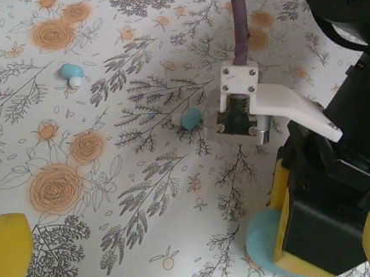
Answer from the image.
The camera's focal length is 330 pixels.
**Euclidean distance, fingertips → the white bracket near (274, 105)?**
Roughly 104 millimetres.

